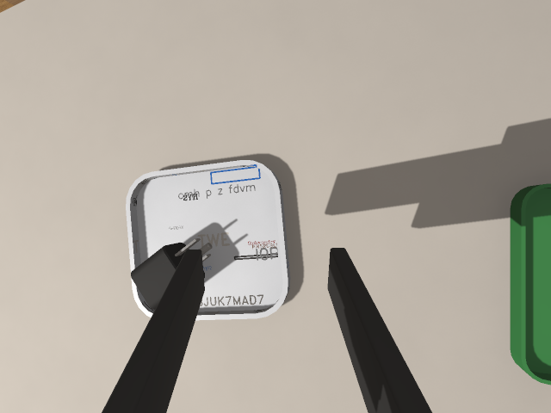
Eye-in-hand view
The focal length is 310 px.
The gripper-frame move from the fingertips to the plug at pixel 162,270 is 66 mm to the left, 24 mm down and 41 mm forward.
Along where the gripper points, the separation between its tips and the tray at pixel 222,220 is 74 mm.
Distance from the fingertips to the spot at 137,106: 173 mm.
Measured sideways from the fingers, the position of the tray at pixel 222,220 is 31 mm to the left.
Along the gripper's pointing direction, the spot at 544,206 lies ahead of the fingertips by 34 mm.
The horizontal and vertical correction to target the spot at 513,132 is 151 mm to the right and 59 mm up.
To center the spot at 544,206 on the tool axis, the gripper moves 164 mm to the right and 19 mm up.
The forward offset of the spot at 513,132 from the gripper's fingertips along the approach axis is 55 mm.
